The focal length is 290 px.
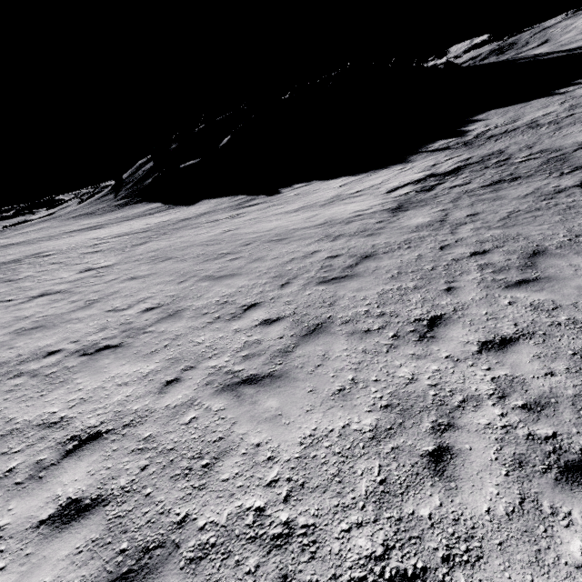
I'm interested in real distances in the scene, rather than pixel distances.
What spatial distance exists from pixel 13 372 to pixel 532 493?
915 centimetres

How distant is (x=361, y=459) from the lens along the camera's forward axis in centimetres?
317

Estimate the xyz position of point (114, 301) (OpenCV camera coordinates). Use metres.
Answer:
(-5.85, 0.35, 9.62)

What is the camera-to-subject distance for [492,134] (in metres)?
24.0

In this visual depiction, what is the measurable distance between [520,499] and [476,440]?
2.03ft

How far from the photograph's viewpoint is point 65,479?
11.7ft

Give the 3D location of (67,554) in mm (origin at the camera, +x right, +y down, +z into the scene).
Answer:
(-2135, 2518, 2783)

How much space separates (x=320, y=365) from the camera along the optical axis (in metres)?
4.81

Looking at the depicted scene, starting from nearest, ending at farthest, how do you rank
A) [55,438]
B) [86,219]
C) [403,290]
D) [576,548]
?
[576,548] < [55,438] < [403,290] < [86,219]

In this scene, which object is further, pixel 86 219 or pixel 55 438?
pixel 86 219

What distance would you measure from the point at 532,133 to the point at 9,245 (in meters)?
51.1

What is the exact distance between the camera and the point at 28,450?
4.11 m

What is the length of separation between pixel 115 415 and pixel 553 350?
260 inches

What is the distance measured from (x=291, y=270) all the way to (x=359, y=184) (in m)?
16.3

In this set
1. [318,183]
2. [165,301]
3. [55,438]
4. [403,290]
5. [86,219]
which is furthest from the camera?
[86,219]

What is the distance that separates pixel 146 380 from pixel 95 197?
88.9 meters

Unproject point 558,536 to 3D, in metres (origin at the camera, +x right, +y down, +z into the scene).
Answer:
(2.12, 1.94, 2.31)

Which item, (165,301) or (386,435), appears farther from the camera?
(165,301)

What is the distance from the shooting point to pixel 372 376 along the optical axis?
435cm

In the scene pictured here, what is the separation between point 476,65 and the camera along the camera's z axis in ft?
258

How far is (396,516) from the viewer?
2611 millimetres

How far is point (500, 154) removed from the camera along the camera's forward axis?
18.8 metres

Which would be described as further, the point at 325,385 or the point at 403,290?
the point at 403,290
